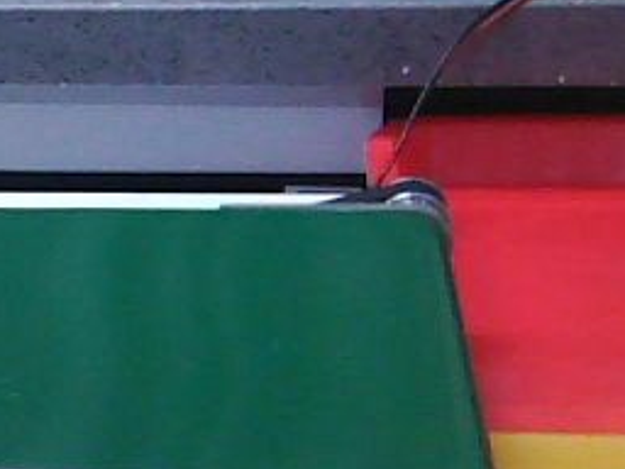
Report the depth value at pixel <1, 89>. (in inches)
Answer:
23.2 in
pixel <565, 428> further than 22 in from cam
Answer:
no
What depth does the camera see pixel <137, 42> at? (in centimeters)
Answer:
55.3 cm
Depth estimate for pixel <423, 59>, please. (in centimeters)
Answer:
55.4 cm
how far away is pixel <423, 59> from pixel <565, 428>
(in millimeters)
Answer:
230 mm
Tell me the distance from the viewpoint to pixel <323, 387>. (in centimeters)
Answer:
32.2 cm
